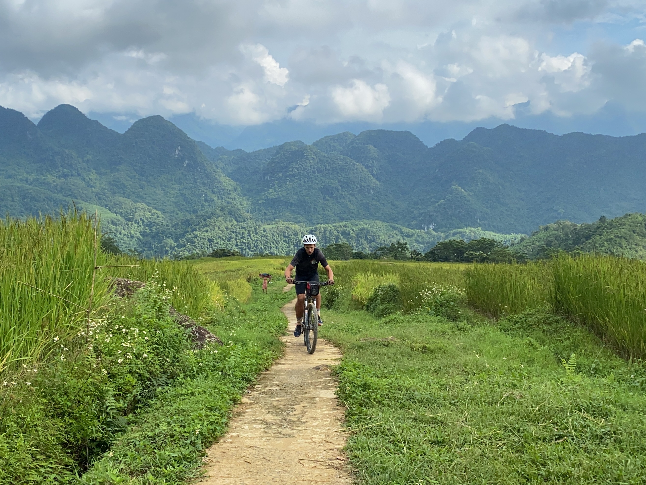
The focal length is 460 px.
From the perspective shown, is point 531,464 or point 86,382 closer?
point 531,464

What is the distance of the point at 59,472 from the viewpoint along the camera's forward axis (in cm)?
371

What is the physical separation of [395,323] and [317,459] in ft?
28.3

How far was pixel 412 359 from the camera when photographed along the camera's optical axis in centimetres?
755

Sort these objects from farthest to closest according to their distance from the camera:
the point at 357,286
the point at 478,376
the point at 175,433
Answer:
the point at 357,286 → the point at 478,376 → the point at 175,433

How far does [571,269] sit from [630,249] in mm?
57268

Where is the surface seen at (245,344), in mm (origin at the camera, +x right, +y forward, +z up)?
(-1453, 8567, -1885)

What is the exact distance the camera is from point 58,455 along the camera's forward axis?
382 centimetres

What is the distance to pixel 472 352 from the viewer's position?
26.8 feet

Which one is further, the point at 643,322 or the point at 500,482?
the point at 643,322

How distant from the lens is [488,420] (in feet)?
14.3

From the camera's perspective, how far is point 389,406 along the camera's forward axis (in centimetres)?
500

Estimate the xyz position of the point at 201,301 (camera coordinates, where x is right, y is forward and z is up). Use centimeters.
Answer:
(-308, 1160, -150)

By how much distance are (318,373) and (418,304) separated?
8513mm

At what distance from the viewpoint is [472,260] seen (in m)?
64.1

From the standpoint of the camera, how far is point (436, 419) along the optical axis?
4.51 m

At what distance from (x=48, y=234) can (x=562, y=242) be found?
77993mm

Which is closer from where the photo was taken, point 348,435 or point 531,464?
point 531,464

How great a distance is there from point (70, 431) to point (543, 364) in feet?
21.6

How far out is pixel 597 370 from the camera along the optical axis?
688 centimetres

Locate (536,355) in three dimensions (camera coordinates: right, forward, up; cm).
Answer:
(354, 789, -188)

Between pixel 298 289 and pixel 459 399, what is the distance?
16.1ft

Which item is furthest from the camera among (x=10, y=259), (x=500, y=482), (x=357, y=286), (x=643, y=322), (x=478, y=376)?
(x=357, y=286)
